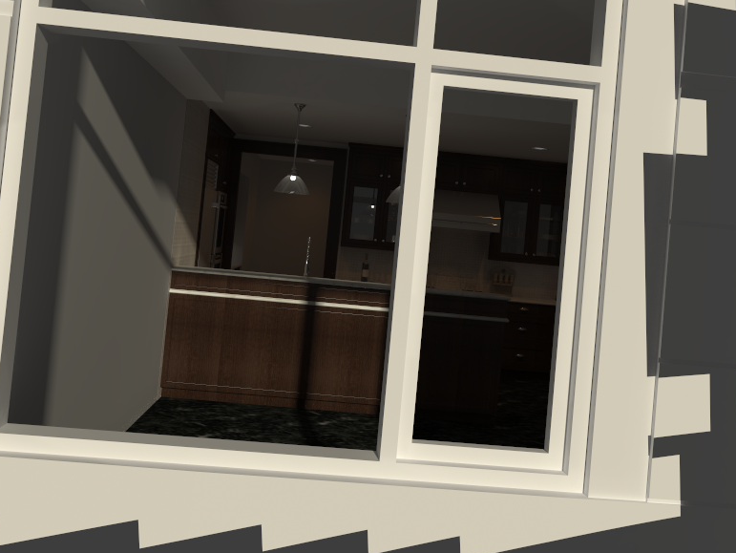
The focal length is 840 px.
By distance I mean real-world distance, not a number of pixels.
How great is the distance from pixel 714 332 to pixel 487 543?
119 centimetres

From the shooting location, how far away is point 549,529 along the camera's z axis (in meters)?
3.27

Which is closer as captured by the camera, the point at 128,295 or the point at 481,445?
the point at 481,445

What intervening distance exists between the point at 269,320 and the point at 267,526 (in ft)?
13.0

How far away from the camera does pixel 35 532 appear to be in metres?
3.14

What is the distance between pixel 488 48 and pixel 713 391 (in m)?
3.69

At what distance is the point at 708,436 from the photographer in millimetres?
3309

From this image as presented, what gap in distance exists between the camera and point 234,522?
319cm

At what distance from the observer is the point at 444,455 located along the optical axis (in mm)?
3375

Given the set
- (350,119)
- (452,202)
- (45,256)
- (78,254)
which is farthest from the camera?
(452,202)

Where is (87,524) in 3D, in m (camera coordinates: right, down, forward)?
(-1.02, 0.90, 3.15)

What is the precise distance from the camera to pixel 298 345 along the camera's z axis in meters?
7.13

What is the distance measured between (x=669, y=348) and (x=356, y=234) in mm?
6994

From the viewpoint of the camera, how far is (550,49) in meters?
6.12

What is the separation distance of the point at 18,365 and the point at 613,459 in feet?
8.16

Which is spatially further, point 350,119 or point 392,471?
point 350,119

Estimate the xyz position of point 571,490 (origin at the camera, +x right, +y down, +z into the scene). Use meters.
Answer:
(0.79, 0.82, 3.35)

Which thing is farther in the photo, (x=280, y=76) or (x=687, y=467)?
(x=280, y=76)

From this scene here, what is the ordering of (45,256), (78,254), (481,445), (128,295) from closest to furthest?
(481,445) → (45,256) → (78,254) → (128,295)

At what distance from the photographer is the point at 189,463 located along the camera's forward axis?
325 cm

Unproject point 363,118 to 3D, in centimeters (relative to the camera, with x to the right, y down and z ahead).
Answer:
(-5, -149, 786)

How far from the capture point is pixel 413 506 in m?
3.23

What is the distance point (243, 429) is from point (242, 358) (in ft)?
3.00
